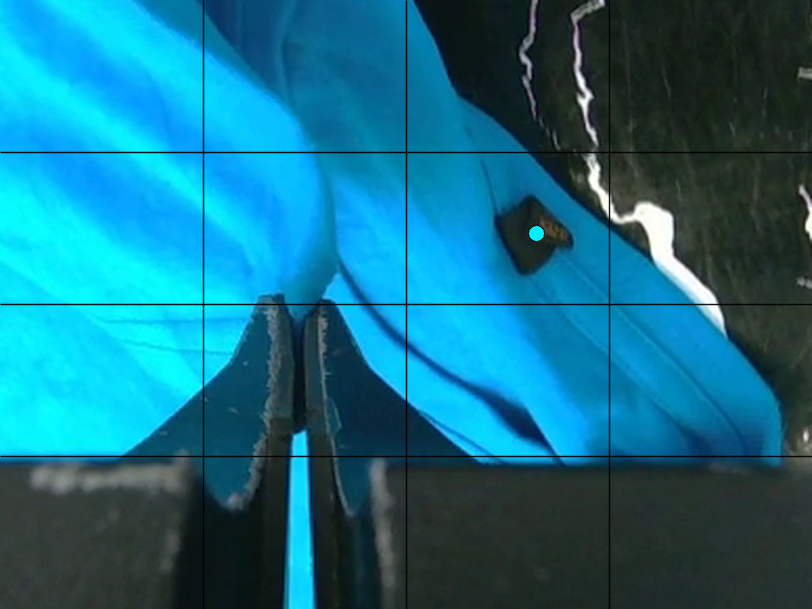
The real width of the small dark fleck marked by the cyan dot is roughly 1.4 centimetres.
